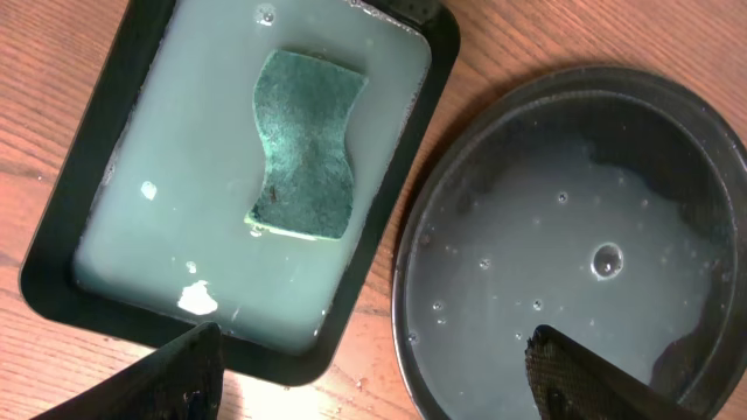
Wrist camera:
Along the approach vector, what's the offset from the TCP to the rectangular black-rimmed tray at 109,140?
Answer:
15.9 centimeters.
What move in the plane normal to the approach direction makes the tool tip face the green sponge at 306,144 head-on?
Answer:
Left: 4.5 centimeters, then up: 0.3 centimeters.
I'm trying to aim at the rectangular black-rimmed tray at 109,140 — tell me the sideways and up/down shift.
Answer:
Left: 16.7 centimeters, then up: 0.8 centimeters.
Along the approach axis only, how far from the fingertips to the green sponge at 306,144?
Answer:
16.7 centimeters.
